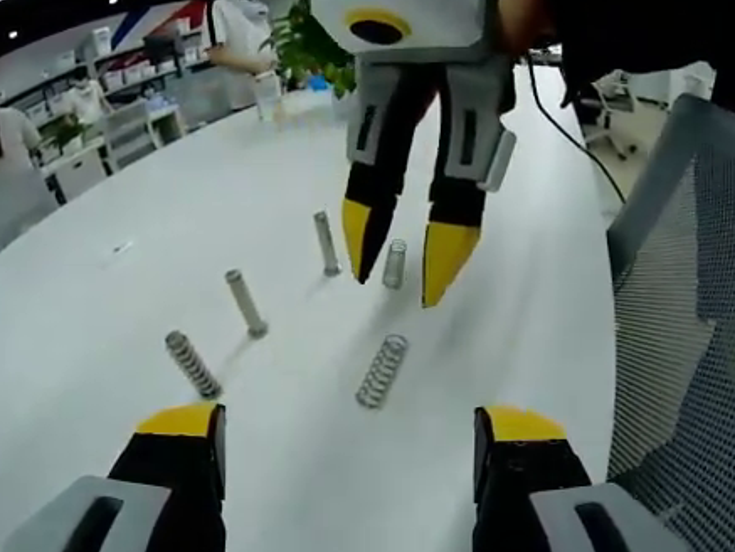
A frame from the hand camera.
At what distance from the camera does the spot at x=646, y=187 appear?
Depth: 0.254 m.

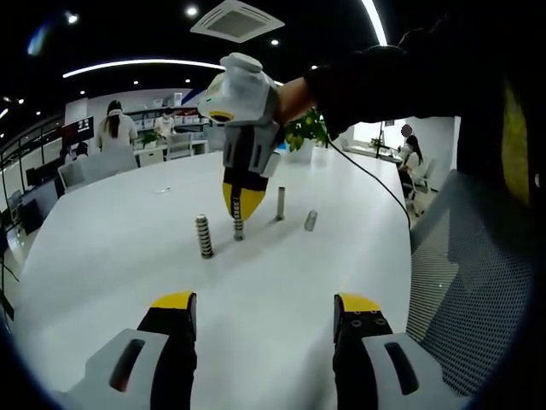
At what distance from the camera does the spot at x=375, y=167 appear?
Depth: 1.005 m.

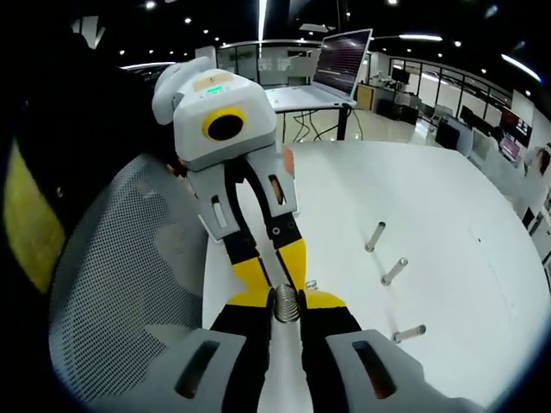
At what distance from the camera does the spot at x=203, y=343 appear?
Depth: 0.049 m.

